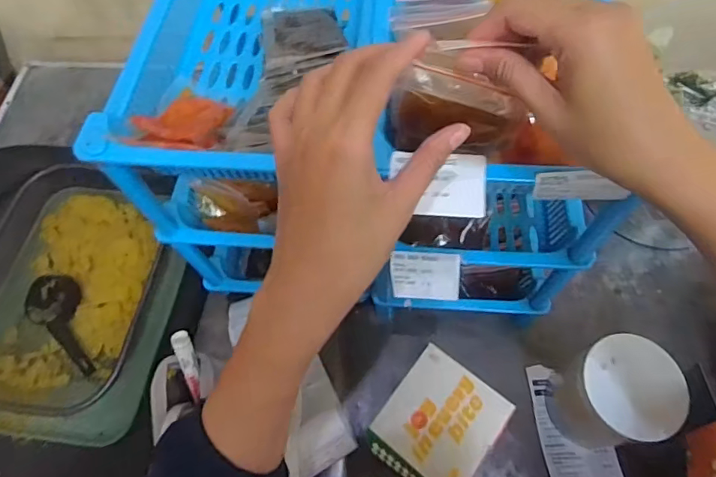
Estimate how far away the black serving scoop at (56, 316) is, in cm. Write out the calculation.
Edges: (66, 275), (84, 375)
Physical span ≈ 11.9 cm
Apparent span = √((84 − 66)² + (375 − 275)²) = 102 px
Focal length ≈ 480 px
Depth = focal length × physical span / apparent span = 480 × 11.9 / 102 = 56.0 cm
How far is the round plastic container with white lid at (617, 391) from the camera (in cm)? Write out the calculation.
Edges: (546, 392), (689, 393)
Physical span ≈ 14.4 cm
Apparent span = √((689 − 546)² + (393 − 392)²) = 143 px
Depth = focal length × physical span / apparent span = 480 × 14.4 / 143 = 48.3 cm
